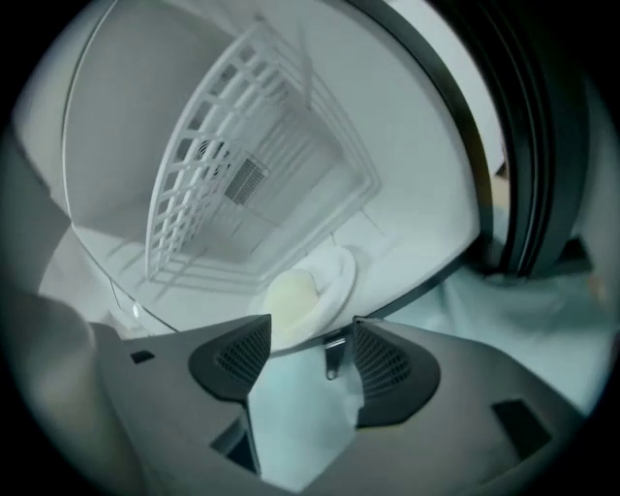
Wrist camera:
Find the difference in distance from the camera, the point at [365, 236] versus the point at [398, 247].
4.5 cm.
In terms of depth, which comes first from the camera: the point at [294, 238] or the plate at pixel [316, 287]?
The plate at pixel [316, 287].
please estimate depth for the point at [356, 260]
15.4 cm.
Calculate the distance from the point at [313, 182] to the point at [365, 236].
14.1 cm.
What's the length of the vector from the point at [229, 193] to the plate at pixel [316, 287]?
23.6 cm.
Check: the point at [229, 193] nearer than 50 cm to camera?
Yes.
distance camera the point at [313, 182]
24.3 cm.
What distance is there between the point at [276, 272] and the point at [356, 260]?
20.8 cm.
